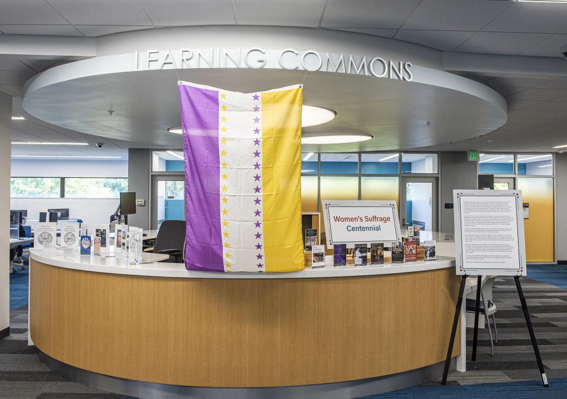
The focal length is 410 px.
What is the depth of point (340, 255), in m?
3.393
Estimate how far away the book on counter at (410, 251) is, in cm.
359.2
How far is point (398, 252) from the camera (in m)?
3.547
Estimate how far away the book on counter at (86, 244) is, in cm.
386.1
